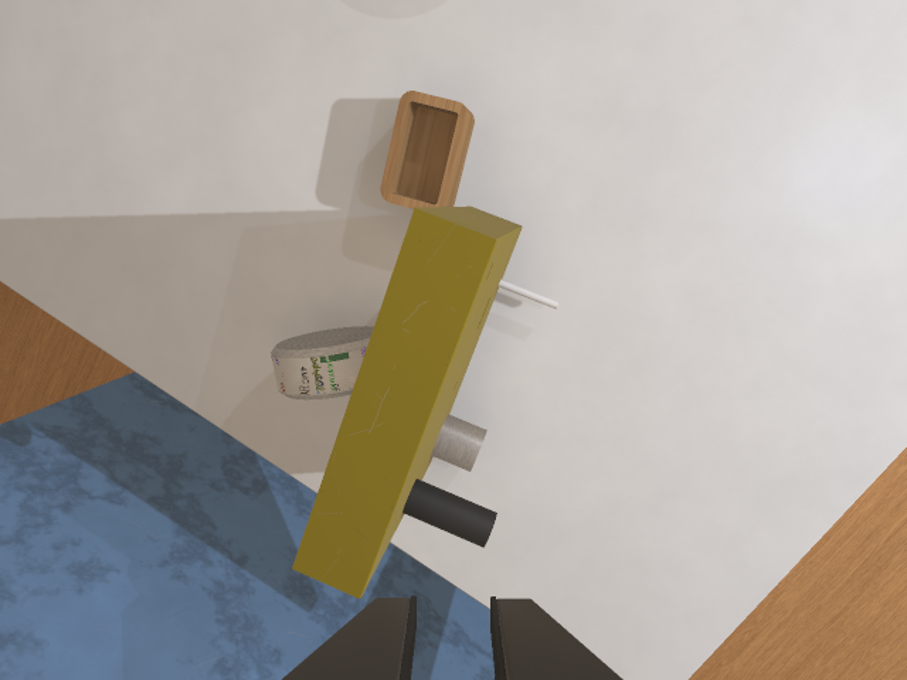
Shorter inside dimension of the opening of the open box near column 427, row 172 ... 35 mm
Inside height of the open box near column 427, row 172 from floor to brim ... 24 mm
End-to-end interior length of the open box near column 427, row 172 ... 62 mm
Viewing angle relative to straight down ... 16 degrees
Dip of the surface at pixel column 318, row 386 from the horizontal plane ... 5 degrees
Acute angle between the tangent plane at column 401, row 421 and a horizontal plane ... 0 degrees
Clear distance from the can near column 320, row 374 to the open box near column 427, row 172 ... 89 mm
